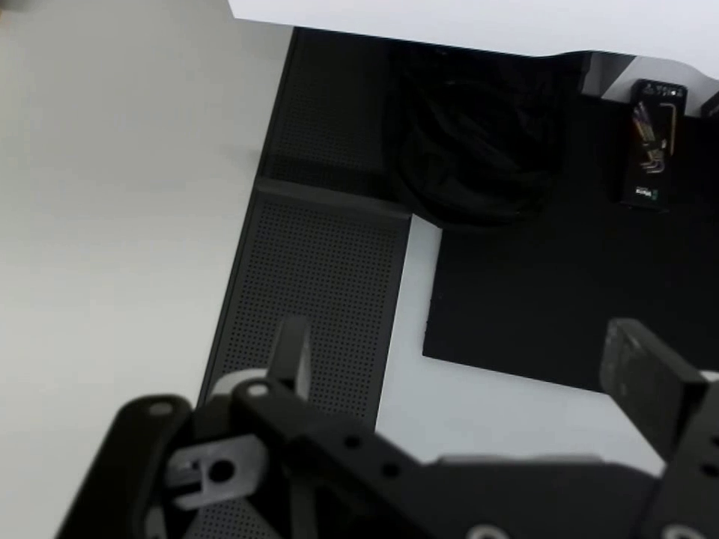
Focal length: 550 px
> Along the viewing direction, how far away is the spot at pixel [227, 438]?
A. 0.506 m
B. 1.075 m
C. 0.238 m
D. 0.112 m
D.
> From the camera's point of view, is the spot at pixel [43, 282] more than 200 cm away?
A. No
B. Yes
A.
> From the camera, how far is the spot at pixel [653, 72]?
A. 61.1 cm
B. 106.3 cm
B.
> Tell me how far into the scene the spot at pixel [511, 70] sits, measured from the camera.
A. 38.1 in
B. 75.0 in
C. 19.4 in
A.
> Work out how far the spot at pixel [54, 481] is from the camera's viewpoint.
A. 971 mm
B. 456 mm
A.
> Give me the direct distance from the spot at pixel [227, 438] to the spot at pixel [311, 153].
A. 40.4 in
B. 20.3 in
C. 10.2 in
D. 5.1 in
A.
